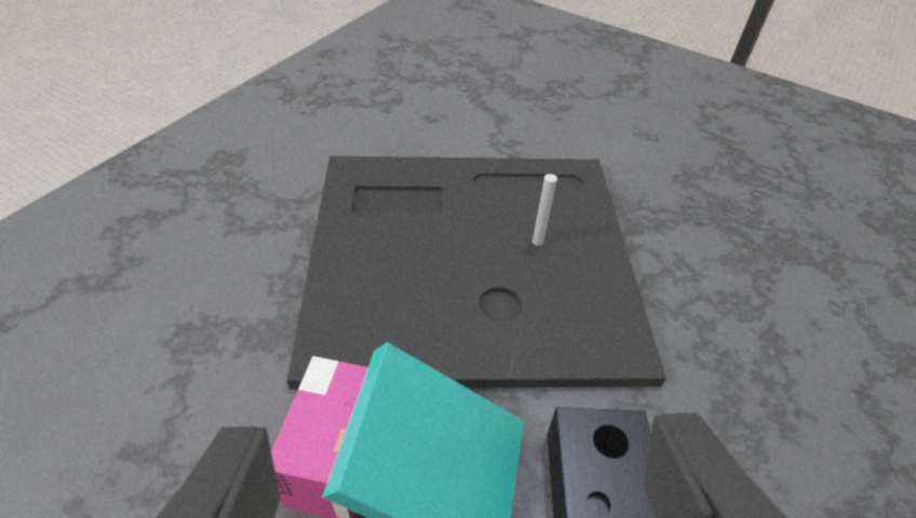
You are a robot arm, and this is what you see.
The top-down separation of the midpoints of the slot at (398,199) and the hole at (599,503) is 9.1 inches.
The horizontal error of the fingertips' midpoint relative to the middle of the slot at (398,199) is 9.5 inches.
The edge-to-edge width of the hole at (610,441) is 0.6 inches.
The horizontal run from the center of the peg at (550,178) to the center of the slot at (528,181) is 2.3 inches.
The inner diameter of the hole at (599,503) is 0.4 inches.
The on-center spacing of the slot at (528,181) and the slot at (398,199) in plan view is 3.7 inches.
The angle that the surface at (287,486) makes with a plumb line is 0 deg.
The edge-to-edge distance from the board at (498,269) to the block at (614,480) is 1.0 inches.
